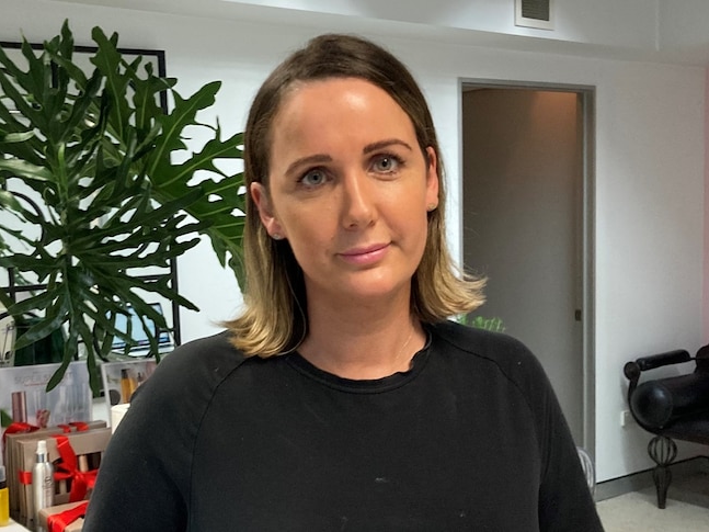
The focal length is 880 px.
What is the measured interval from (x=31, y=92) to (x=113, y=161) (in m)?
0.29

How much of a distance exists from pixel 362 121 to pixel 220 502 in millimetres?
478

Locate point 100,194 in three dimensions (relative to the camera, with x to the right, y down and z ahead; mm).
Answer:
(-535, -150, 1823)

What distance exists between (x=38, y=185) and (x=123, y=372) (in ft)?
2.07

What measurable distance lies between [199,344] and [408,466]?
310 mm

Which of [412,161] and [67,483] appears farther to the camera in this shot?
[67,483]

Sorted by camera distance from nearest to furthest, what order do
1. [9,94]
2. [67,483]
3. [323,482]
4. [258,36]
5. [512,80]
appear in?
[323,482] < [9,94] < [67,483] < [258,36] < [512,80]

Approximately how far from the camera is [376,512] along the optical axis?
102cm

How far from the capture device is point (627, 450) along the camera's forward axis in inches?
201

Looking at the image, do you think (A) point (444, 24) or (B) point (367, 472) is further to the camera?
(A) point (444, 24)

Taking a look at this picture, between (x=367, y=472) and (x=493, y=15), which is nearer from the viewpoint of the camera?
(x=367, y=472)

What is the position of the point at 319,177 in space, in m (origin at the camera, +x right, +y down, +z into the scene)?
(-0.04, -0.11, 1.05)

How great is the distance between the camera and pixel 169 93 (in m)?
3.38

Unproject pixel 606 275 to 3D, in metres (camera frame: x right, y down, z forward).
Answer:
(1.40, 0.05, 4.95)

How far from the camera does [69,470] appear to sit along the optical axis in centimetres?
211

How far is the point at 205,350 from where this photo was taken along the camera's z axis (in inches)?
43.9

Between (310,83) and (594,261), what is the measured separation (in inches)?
160

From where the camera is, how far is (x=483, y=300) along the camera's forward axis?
4.33 feet

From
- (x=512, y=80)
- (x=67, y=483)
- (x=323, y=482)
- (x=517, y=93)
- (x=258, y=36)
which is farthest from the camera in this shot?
(x=517, y=93)

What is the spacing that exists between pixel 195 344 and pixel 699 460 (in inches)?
198

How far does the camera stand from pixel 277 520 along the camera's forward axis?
1.00m

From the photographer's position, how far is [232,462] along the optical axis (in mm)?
1029

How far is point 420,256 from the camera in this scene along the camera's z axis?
43.5 inches
